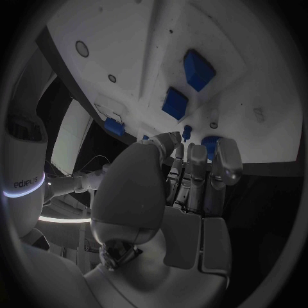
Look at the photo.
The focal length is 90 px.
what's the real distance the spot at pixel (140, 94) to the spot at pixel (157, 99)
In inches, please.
1.2
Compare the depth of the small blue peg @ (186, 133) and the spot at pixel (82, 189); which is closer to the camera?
small blue peg @ (186, 133)
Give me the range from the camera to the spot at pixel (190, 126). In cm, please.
12.0
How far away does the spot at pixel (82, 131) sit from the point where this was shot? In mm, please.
1269
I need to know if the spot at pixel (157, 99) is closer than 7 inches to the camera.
yes
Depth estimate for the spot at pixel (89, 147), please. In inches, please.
49.7
